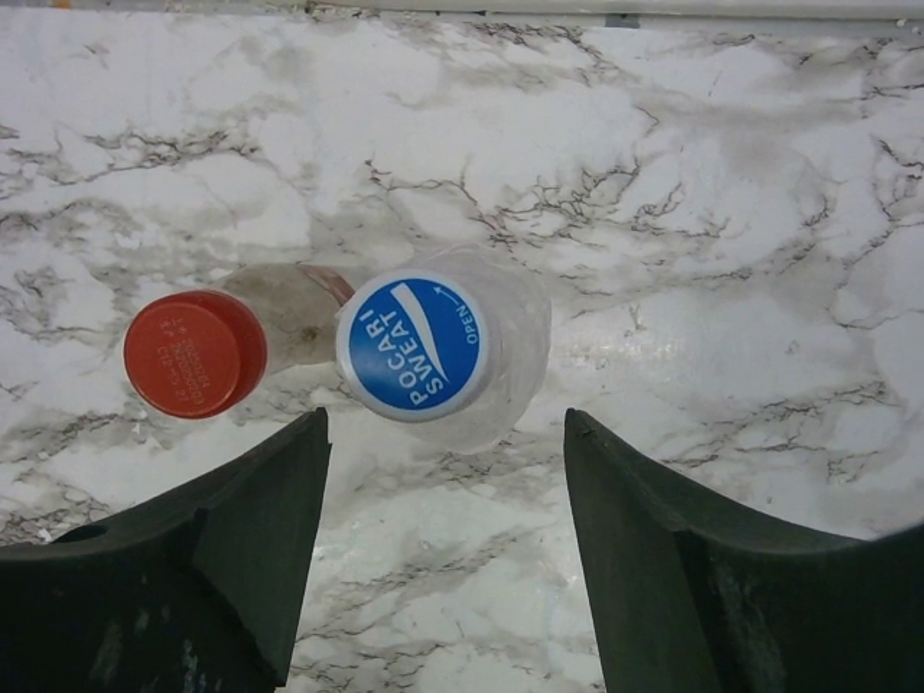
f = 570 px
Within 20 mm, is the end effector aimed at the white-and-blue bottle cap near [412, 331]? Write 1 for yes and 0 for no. 0
